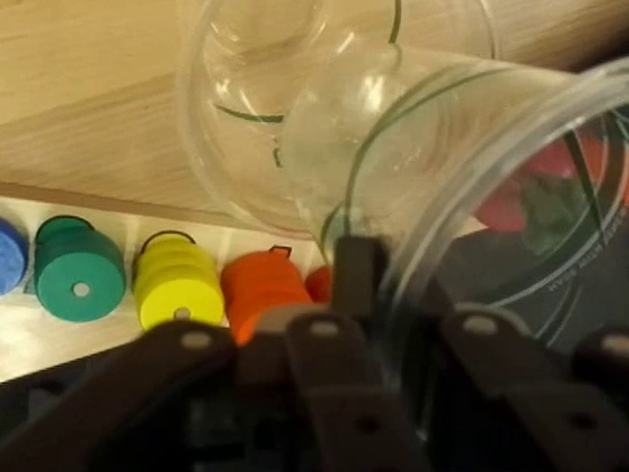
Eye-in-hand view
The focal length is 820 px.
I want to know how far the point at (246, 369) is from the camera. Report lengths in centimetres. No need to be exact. Looks like 12 centimetres.
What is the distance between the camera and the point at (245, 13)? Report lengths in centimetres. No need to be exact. About 33 centimetres.
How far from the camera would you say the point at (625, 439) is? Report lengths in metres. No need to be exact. 0.10 metres or so.
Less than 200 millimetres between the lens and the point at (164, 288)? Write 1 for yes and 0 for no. 0
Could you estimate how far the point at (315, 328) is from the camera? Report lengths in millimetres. Close to 127 millimetres.
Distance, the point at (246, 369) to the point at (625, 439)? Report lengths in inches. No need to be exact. Just about 2 inches.
